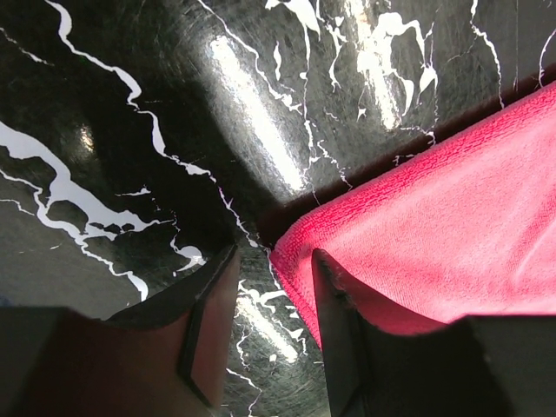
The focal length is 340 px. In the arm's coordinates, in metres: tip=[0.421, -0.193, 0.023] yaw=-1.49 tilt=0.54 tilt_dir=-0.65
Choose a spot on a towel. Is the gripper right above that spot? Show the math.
Towel: pixel (434, 226)
Spot straight below the gripper: (271, 250)
Offset right in the picture ≈ 0.086 m
Offset up in the picture ≈ 0.001 m
Picture right, in the arm's axes = (cos(yaw), sin(yaw)) = (cos(-1.49), sin(-1.49)) = (0.081, -0.997)
Picture up, in the arm's axes = (-sin(yaw), cos(yaw)) = (0.997, 0.081)
Move = offset right × picture right + offset up × picture up = 0.086 × (0.081, -0.997) + 0.001 × (0.997, 0.081) = (0.008, -0.086) m
Goal = tip + move = (0.421, -0.193) + (0.008, -0.086) = (0.429, -0.279) m
Length of the move = √(0.008² + (-0.086)²) = 0.086 m
Lined up (within 0.02 m)? 0.086 ≥ 0.02, so no
